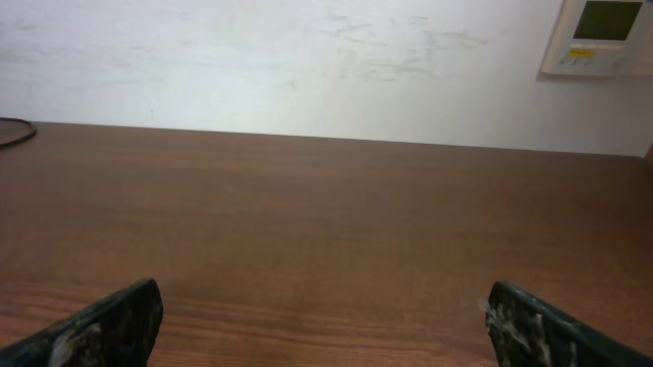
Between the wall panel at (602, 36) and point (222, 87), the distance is 639 millimetres.
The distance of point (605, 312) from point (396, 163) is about 328 millimetres.
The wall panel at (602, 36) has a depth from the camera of 527 millimetres.
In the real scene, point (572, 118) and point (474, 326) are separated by 512 millimetres, point to point.
